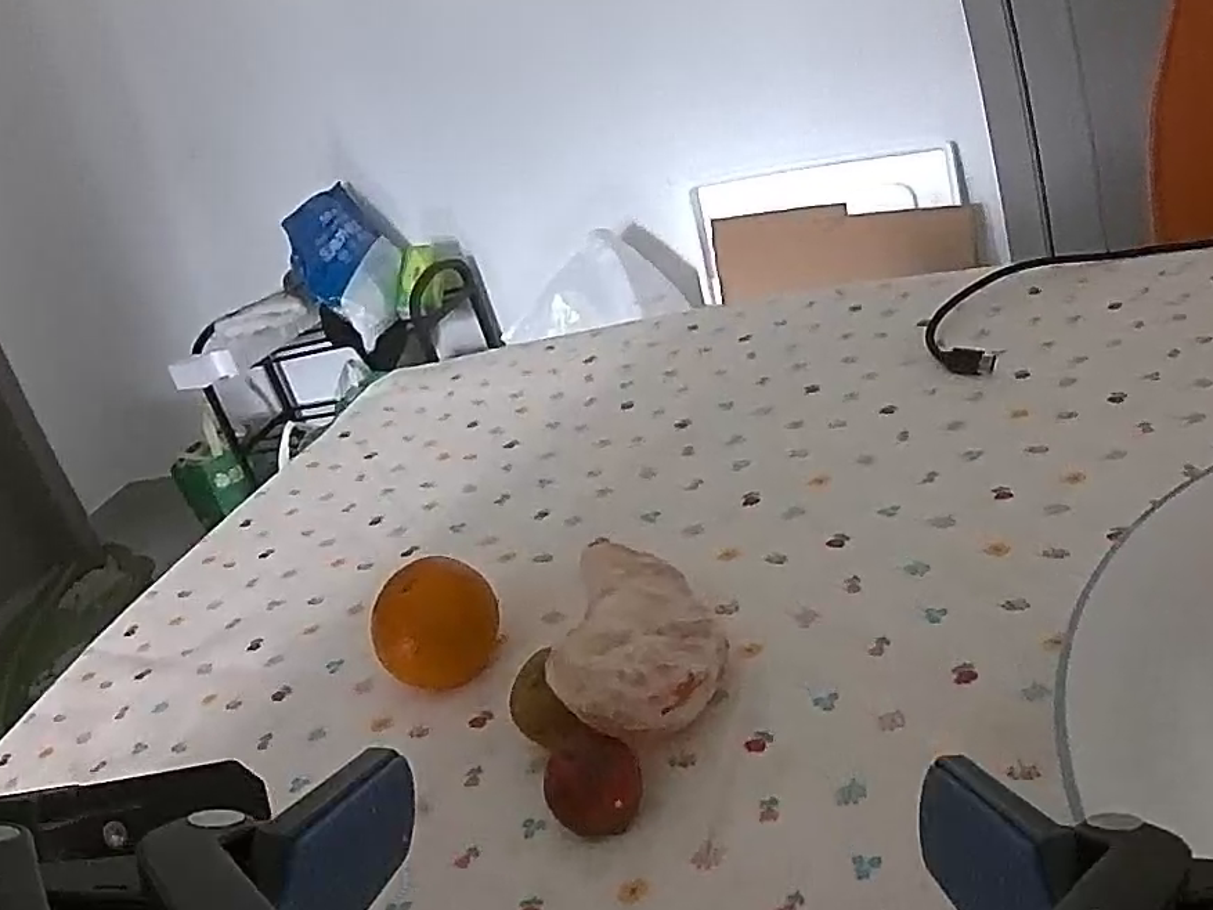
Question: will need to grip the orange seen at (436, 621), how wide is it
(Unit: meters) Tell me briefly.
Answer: I'd estimate 0.041 m.

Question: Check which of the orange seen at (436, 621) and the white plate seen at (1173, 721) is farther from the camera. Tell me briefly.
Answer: The orange is more distant.

